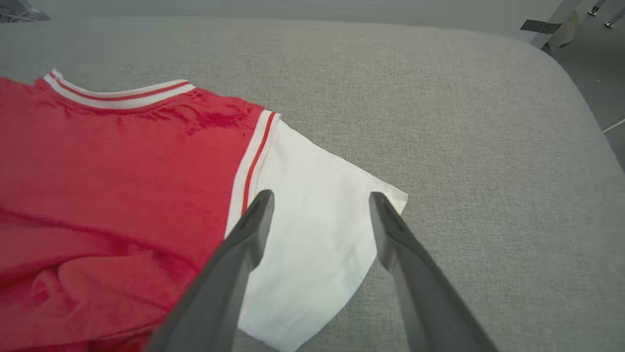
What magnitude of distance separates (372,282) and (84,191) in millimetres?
224

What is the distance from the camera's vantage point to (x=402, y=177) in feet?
0.628

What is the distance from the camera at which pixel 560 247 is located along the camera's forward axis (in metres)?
0.171

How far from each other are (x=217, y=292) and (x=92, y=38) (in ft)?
1.278

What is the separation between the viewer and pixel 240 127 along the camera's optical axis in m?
0.205

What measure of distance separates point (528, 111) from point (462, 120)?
0.257 feet

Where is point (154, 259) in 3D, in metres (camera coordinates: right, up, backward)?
(-0.104, -0.055, -0.154)

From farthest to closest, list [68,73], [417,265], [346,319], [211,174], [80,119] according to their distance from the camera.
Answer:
[68,73] → [80,119] → [211,174] → [346,319] → [417,265]

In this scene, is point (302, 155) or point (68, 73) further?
point (68, 73)

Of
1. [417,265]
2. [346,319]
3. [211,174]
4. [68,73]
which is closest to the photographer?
[417,265]

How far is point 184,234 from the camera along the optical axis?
0.532 feet

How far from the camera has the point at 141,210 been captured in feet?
0.555

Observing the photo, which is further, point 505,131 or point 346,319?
point 505,131

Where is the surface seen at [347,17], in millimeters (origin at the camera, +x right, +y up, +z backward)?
(72, 317, -475)

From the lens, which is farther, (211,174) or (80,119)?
(80,119)

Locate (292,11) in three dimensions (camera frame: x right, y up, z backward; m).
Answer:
(-0.040, 0.334, -0.483)

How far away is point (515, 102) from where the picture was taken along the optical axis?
23.7cm

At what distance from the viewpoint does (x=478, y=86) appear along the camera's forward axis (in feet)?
0.801

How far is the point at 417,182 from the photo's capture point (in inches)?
7.49

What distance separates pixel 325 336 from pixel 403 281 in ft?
0.344

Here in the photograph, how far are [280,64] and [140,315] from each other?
0.241 m

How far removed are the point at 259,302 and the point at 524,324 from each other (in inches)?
6.81

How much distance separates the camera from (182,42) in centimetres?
27.3
